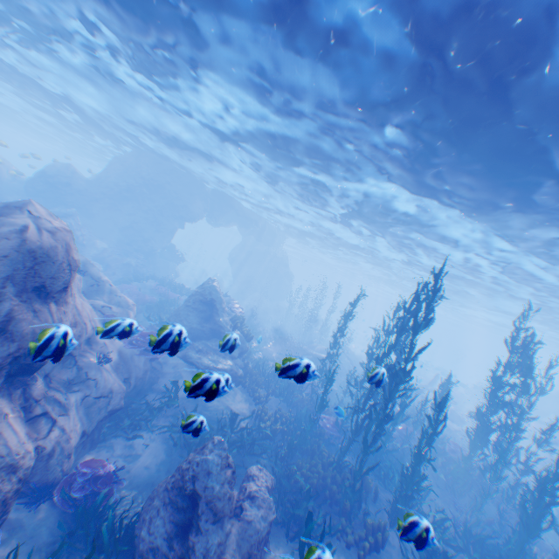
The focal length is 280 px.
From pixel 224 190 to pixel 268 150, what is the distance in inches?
610

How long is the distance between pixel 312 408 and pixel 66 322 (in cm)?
1217

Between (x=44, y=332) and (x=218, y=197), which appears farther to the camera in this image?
(x=218, y=197)

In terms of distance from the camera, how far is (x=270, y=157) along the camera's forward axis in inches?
655

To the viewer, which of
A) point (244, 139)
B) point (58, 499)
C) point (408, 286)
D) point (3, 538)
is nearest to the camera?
point (3, 538)

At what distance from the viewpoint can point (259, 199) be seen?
1084 inches

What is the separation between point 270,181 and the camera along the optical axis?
20828 mm

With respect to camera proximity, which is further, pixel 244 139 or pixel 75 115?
pixel 75 115

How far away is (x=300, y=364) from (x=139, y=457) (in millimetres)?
8062

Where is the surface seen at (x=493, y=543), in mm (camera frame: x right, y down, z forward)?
(7271, 8995, 9516)

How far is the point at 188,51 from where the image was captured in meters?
10.3

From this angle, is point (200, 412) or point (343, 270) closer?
point (200, 412)

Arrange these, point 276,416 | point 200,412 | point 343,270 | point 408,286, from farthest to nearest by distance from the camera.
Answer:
point 343,270, point 408,286, point 276,416, point 200,412

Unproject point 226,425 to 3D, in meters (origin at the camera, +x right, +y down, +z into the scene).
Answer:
(-2.02, 5.59, 10.69)

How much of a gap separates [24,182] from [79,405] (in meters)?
27.2

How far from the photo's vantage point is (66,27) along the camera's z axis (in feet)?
39.1

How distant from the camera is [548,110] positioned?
274 inches

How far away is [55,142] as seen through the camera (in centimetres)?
4550

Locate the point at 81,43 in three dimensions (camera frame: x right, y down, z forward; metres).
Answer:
(-8.97, -10.72, 12.68)

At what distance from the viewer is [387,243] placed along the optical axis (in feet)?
80.0

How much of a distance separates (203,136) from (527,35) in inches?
633

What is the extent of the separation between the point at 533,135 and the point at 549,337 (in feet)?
139

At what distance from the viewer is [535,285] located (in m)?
19.6
